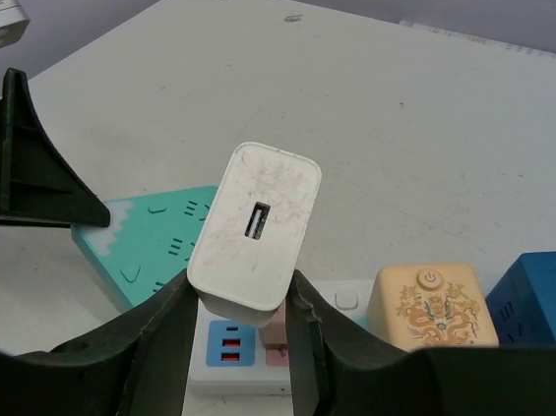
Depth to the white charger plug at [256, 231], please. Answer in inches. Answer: Approx. 4.9 in.
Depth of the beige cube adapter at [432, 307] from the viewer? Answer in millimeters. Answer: Approx. 210 mm.
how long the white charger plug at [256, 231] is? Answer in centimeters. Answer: Approx. 5.9 cm.
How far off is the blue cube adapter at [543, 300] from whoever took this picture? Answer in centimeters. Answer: Approx. 20.5 cm.
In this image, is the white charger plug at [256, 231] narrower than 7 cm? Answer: Yes.
